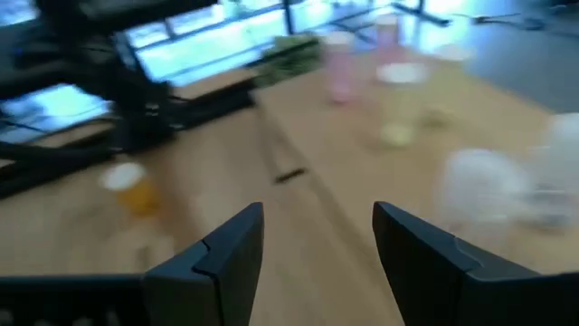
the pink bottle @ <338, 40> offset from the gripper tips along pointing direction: 17 cm
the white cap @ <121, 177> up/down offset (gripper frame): 9 cm down
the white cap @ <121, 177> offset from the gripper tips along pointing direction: 25 cm
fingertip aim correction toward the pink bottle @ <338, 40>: 3 cm right and 7 cm up
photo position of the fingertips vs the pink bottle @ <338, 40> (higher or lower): Lower
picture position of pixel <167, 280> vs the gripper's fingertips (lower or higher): Lower
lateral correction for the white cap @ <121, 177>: Left
